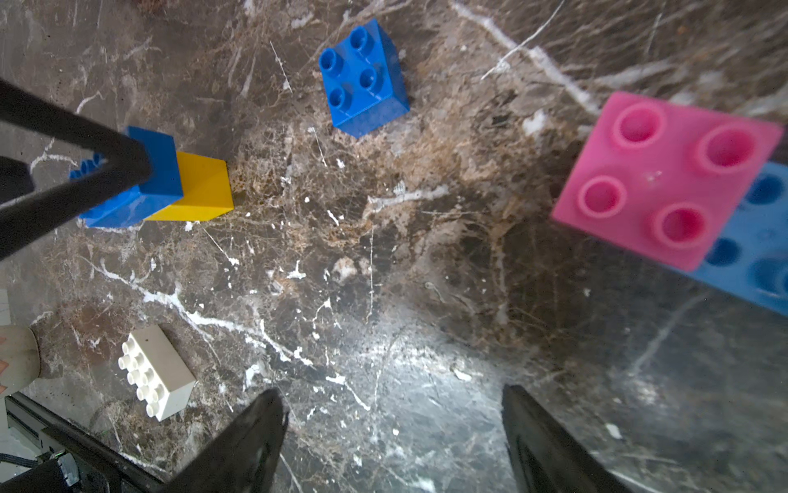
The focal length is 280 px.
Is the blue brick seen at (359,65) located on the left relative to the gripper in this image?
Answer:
yes
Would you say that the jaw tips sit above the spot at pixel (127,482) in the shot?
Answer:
yes
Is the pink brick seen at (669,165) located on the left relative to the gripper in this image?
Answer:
no
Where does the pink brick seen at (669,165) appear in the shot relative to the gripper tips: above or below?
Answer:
above
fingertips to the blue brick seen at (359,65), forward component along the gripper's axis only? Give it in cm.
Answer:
approximately 7.5 cm
